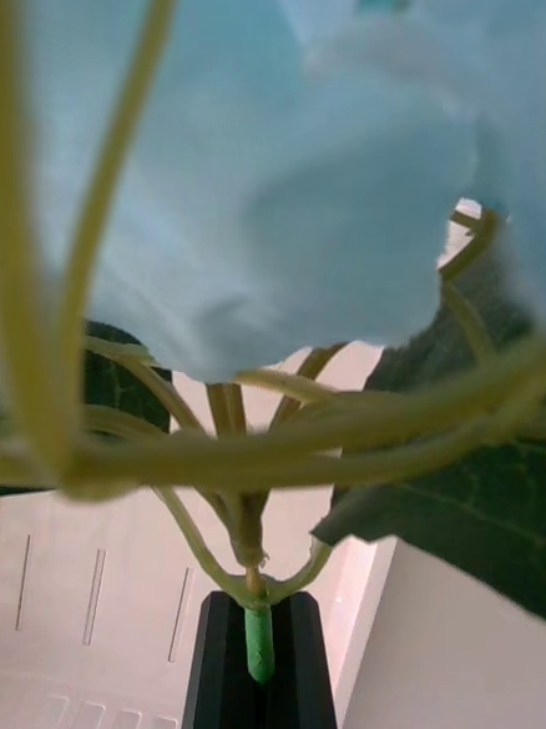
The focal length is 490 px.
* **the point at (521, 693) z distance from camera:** 14.0 in
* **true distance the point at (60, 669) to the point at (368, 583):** 8.8 in
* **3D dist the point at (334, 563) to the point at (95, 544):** 6.2 in
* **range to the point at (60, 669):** 13.2 in
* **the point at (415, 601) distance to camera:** 13.5 in
